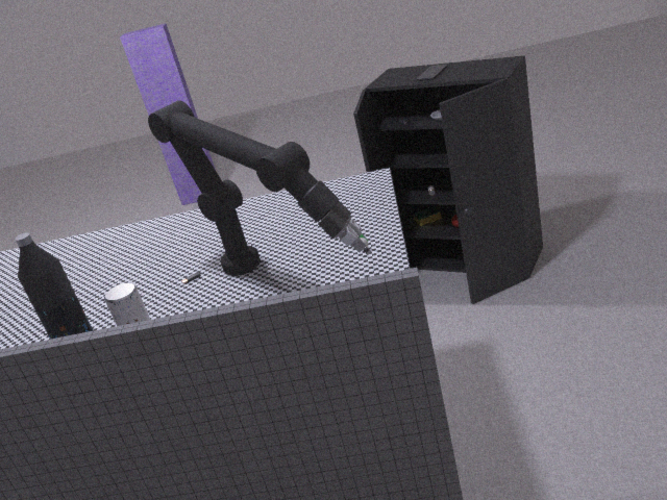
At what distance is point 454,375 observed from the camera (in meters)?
2.446

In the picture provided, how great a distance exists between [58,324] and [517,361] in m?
1.598

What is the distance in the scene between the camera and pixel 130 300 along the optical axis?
1.502 metres

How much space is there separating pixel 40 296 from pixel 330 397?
762 millimetres

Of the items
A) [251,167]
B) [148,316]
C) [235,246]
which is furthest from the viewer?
[235,246]

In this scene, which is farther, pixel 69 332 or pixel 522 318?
pixel 522 318

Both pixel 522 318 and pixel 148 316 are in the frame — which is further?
pixel 522 318

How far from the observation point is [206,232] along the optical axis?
6.404 feet

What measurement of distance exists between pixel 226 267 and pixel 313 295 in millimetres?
848

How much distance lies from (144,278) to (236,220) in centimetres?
33.1

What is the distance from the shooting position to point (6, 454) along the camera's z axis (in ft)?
3.281

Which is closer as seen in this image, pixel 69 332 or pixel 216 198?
pixel 69 332

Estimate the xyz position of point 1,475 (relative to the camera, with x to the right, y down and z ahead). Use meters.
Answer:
(-0.497, 0.338, 1.021)

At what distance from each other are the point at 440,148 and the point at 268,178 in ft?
5.564

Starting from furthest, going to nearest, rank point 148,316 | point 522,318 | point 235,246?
point 522,318 → point 235,246 → point 148,316

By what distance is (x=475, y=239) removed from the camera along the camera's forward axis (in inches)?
104.79

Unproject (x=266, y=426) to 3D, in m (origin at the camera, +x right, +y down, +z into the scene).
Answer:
(-0.095, 0.251, 0.974)

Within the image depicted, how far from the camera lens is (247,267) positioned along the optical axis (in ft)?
5.512

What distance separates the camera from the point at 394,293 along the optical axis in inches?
34.11

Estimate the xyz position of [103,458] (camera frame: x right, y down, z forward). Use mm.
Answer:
(-338, 307, 1004)

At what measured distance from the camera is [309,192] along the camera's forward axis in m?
1.337

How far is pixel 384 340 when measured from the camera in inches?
35.50

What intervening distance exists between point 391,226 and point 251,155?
0.485m
